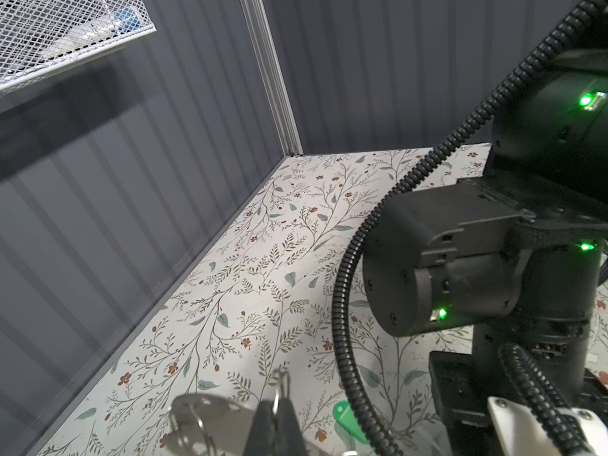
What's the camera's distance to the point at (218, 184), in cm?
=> 70.2 centimetres from the camera.
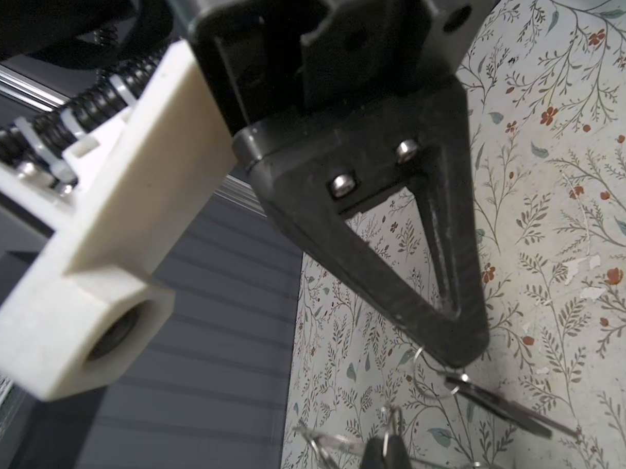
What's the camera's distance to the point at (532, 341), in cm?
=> 25.3 centimetres from the camera.
